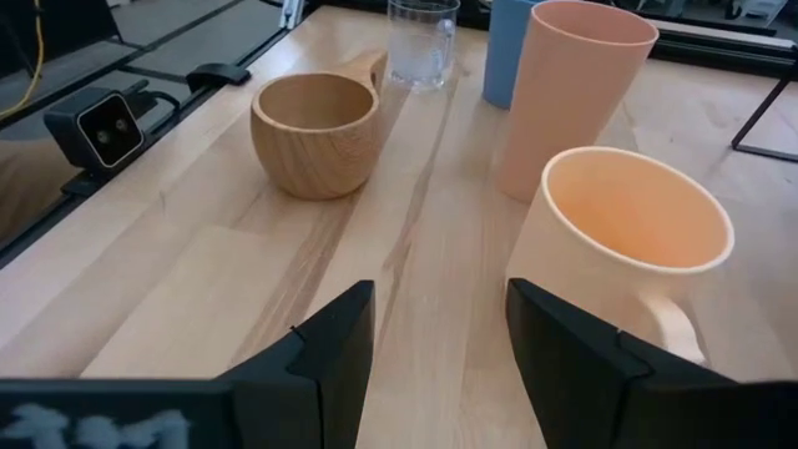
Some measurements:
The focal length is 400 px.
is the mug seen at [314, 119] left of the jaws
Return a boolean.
True

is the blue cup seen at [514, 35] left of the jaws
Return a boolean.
False

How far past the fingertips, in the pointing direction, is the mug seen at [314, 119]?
239 mm.

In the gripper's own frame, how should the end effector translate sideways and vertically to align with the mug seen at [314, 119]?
81 mm left and 23 mm up.

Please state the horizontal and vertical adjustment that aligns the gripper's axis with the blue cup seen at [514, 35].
94 mm right and 91 mm up.

